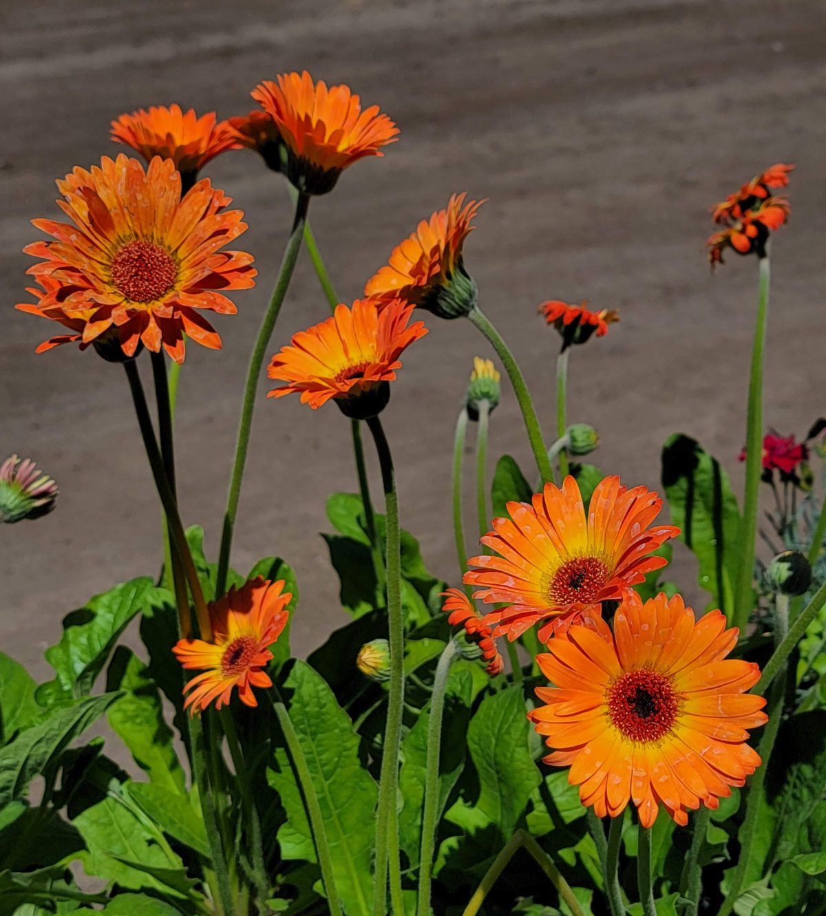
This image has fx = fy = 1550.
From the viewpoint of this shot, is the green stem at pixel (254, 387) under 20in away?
Nope.
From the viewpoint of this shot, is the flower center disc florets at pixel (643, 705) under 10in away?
Nope.
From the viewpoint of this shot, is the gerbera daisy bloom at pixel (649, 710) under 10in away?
Nope.
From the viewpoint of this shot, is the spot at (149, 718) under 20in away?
Nope.
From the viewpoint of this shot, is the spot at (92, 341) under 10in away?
Nope.
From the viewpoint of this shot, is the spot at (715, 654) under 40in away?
Yep.
